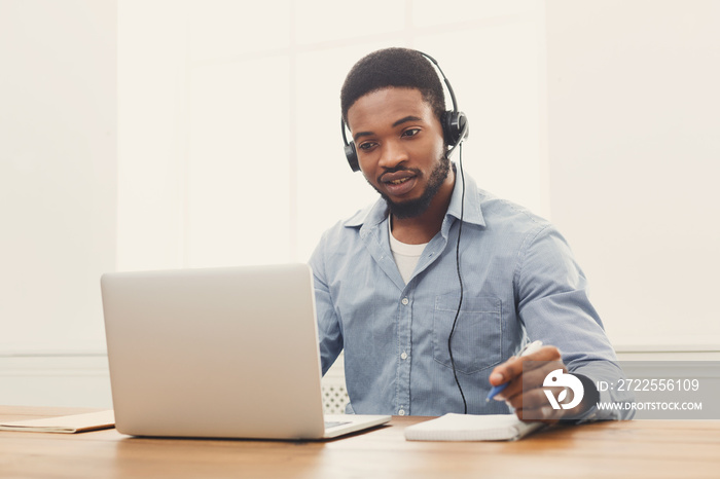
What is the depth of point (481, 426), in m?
0.859
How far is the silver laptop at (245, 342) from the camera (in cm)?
88.1
